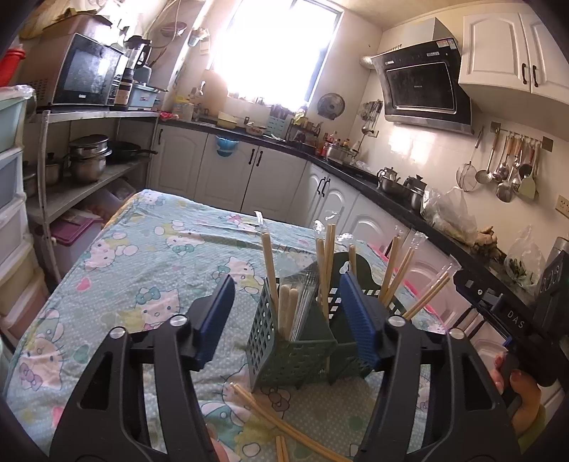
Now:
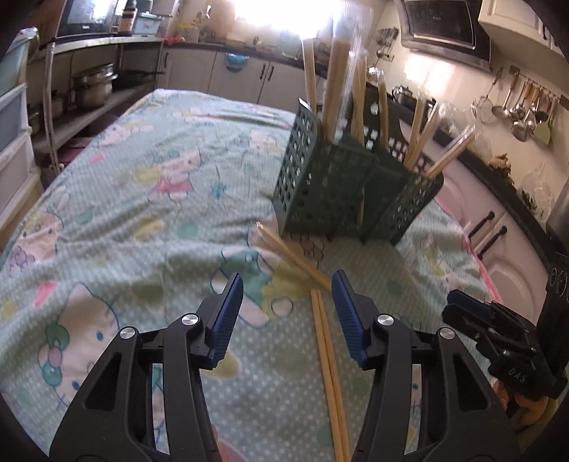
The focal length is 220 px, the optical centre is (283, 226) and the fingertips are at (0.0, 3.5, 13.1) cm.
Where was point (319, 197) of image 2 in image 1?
[284, 368]
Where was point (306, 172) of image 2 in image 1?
[269, 358]
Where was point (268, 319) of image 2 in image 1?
[240, 458]
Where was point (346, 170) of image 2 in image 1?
[306, 353]
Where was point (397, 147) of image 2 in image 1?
[369, 293]
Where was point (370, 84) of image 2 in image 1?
[338, 252]
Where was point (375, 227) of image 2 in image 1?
[342, 372]
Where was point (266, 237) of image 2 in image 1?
[238, 394]
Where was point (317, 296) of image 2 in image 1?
[281, 440]
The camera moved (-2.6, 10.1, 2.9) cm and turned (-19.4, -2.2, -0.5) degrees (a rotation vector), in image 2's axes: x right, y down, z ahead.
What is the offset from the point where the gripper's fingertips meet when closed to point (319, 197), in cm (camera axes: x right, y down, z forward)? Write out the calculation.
Same point in image 1: (284, 368)
Lens distortion: too large to triangulate
Depth ~ 19.8 cm
Right of the camera = (x - centre x) * depth / focal length = (319 - 283) * 19.8 / 220 = 3.2 cm
Down from the camera = (y - centre y) * depth / focal length = (197 - 226) * 19.8 / 220 = -2.6 cm
Offset = (right, down, depth) - fingertips = (3.2, -2.6, 19.8) - (0.0, 3.5, 13.1) = (3.2, -6.1, 6.7) cm
Would the fingertips close on that exact spot? no
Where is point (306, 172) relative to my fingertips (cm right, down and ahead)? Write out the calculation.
Same point in image 1: (269, 358)
Lens distortion: too large to triangulate
Depth ~ 17.5 cm
Right of the camera = (x - centre x) * depth / focal length = (306 - 283) * 17.5 / 220 = 1.8 cm
Down from the camera = (y - centre y) * depth / focal length = (172 - 226) * 17.5 / 220 = -4.3 cm
Offset = (right, down, depth) - fingertips = (1.8, -4.3, 17.5) - (0.0, 3.5, 13.1) = (1.8, -7.8, 4.4) cm
Would the fingertips close on that exact spot? no
